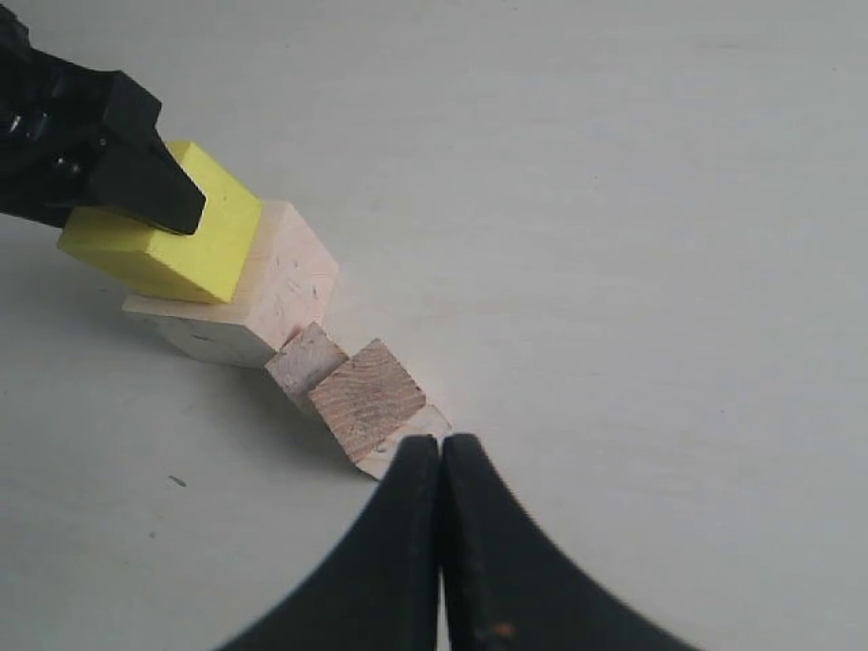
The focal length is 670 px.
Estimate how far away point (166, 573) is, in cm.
38.5
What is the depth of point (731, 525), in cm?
32.2
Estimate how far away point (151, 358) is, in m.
0.454
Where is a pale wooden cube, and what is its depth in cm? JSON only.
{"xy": [285, 290], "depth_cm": 38.3}
